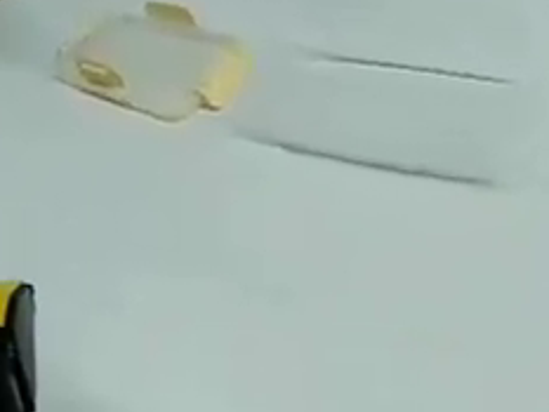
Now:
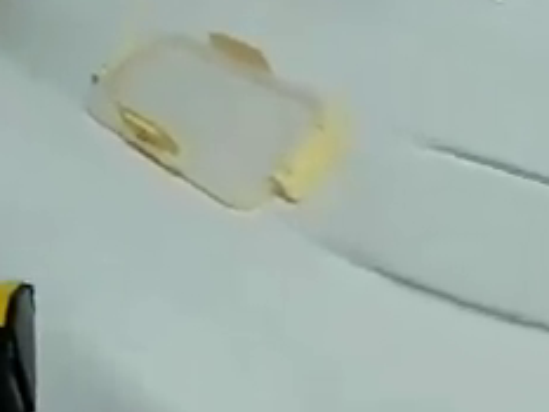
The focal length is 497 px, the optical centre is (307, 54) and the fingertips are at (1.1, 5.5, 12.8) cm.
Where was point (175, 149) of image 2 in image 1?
[121, 83]
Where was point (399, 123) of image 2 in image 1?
[304, 46]
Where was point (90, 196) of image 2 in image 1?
[54, 130]
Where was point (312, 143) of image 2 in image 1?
[230, 67]
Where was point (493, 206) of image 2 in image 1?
[387, 93]
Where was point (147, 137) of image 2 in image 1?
[98, 80]
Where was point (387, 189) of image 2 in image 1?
[293, 91]
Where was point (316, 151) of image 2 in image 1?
[234, 72]
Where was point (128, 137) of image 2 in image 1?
[82, 86]
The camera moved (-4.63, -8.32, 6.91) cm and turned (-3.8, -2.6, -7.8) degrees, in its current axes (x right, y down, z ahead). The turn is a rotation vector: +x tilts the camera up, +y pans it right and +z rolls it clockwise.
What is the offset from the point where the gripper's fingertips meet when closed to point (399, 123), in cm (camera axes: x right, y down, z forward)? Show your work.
Same point in image 1: (304, 46)
Lens distortion: small
Corrected for the turn = (304, 46) rotated by (3.8, 2.6, 7.8) degrees = (330, 14)
Shift in y = 14 − 123 = -109 px
Pixels from centre = 14 − 54 = -40 px
Depth = (focal length × move down − pixels from centre × move ahead) ÷ shift = (497 × (-8.32) − (-40) × 6.91) ÷ (-109) = (-4135.04 − (-276.4)) ÷ (-109) = -3858.64 ÷ (-109) = 35.4 cm
Right of the camera ≈ 6.7 cm
Down from the camera ≈ 5.0 cm
Offset = (right, down, depth) − fingertips = (6.7, 5.0, 35.4) − (1.1, 5.5, 12.8) = (5.6, -0.5, 22.6) cm
Would closing now pinch that exact spot? no
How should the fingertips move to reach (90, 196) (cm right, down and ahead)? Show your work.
Same point in image 1: (54, 130)
Lens distortion: too large to triangulate
Estimated depth ≈ 29.7 cm
Right of the camera ≈ -14.3 cm
Down from the camera ≈ 9.4 cm
Offset = (right, down, depth) − fingertips = (-14.3, 9.4, 29.7) − (1.1, 5.5, 12.8) = (-15.4, 3.9, 16.9) cm
Would closing now pinch that exact spot? no
